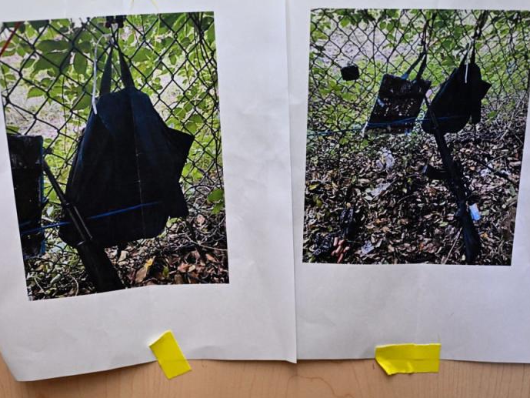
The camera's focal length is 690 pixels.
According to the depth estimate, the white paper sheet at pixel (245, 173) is 506 millimeters from the camera.
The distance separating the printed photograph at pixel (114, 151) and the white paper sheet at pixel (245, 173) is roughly 96 millimeters.
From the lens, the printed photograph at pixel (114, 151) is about 500 millimeters away.
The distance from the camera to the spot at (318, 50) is 492 millimeters.
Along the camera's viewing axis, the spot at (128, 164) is 503 millimeters out.
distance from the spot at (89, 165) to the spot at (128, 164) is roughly 28 millimeters
